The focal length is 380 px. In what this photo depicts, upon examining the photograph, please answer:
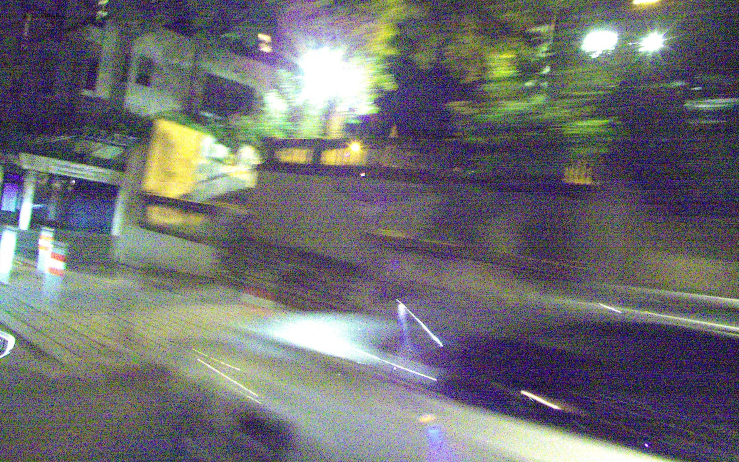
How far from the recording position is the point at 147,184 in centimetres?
1060

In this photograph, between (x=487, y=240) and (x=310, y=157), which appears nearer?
(x=487, y=240)

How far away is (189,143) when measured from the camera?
11467mm

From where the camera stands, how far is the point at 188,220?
31.7ft

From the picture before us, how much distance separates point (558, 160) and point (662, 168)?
3.92 ft

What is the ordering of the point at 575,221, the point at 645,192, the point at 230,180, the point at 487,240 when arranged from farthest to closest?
the point at 230,180 → the point at 487,240 → the point at 575,221 → the point at 645,192

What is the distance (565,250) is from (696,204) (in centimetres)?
369

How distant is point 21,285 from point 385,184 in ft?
24.5

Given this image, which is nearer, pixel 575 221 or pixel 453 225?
pixel 575 221

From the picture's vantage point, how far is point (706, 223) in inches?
173

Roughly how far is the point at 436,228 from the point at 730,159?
5.81 meters

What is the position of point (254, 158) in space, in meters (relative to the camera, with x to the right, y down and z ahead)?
(-5.03, -3.43, 16.39)

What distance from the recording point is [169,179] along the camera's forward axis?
36.5ft

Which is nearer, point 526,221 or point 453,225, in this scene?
point 526,221

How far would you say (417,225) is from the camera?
9694mm

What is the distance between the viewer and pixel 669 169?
4.52 m

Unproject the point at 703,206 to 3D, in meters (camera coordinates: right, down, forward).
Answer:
(3.89, -0.39, 4.44)

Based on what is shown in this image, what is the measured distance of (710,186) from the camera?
13.2 feet

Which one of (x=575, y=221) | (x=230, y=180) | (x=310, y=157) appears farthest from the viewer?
(x=230, y=180)

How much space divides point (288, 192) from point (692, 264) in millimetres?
10125

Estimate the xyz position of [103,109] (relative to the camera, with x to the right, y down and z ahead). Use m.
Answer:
(-15.46, -7.33, 21.92)

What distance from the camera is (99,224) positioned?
1818 cm

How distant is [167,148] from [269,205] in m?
3.29
